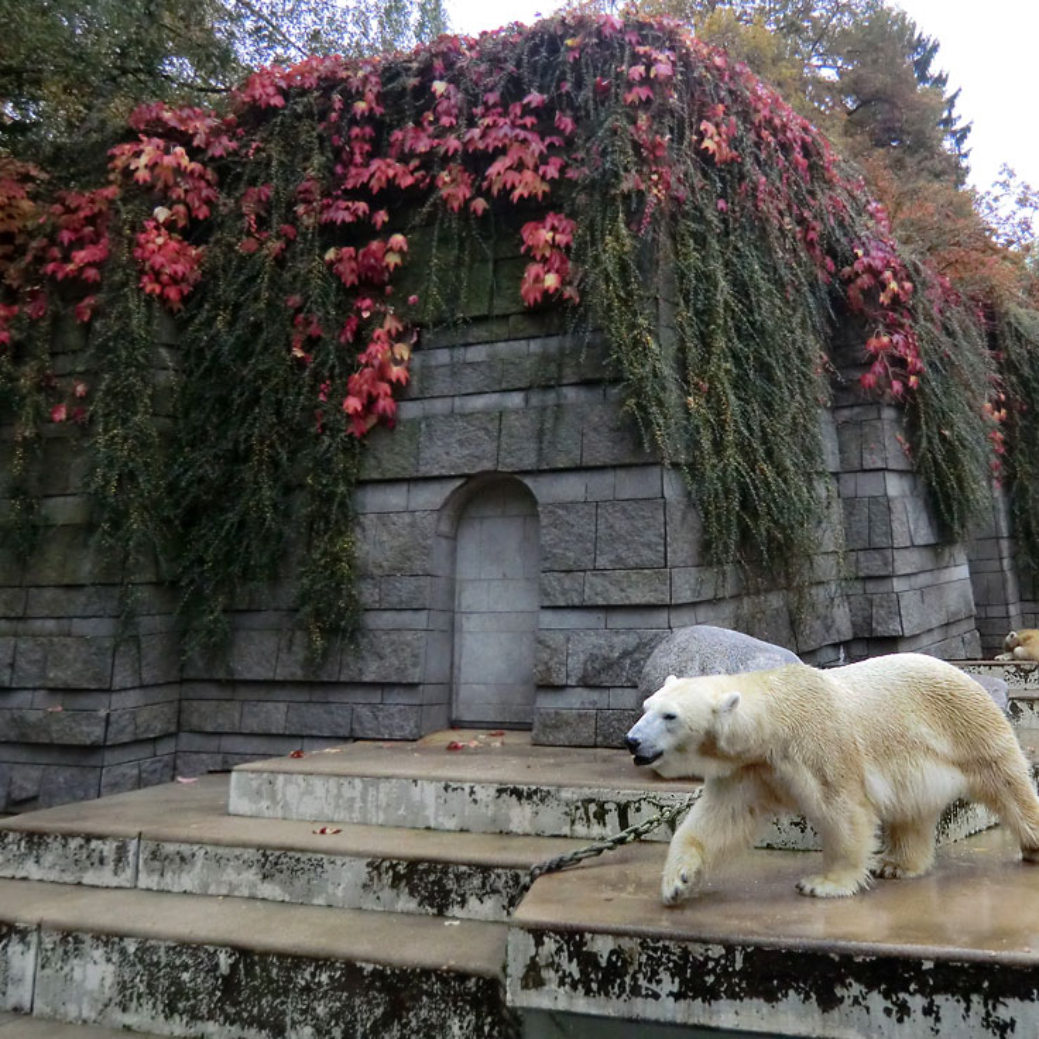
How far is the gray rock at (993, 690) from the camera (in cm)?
545.9
